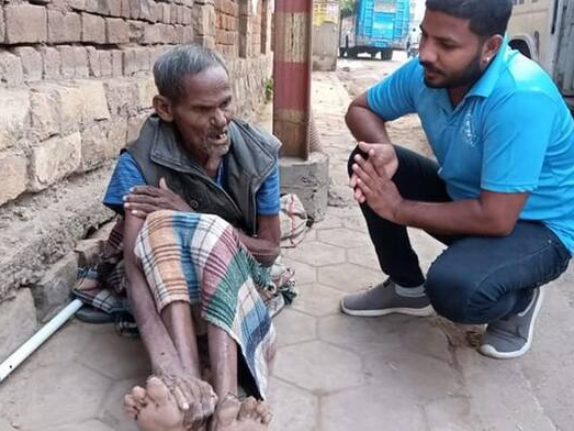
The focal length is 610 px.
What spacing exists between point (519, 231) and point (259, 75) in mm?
6475

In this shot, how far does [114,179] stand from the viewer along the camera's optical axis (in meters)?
1.98

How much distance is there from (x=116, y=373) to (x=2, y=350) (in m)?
0.36

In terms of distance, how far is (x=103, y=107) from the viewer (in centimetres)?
275

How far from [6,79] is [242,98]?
4.35 meters

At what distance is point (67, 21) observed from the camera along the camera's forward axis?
249 centimetres

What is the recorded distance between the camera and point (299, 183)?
11.4 feet

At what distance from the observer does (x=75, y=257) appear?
2401mm

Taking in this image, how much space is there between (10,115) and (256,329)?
1.06 m

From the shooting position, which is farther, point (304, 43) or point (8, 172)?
point (304, 43)

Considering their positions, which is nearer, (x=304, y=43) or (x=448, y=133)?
(x=448, y=133)

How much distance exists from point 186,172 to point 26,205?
655 millimetres

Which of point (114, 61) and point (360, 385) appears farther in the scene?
point (114, 61)

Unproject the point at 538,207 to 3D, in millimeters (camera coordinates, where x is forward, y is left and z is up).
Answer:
(2032, -851, 28)

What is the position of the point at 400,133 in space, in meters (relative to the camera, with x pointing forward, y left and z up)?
(7.00, -1.31, 0.95)

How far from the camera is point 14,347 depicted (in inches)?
79.2

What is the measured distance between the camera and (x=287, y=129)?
3589 mm

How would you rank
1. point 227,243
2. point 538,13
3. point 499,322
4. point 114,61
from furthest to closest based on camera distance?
point 538,13
point 114,61
point 499,322
point 227,243

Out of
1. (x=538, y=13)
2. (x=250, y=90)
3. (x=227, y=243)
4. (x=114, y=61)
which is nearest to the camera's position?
(x=227, y=243)

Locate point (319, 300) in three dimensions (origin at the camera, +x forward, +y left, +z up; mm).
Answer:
(2569, -140, -360)

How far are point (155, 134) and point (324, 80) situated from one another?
12.4 m

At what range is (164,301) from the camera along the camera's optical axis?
1.70m

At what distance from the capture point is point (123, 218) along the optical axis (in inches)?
78.8
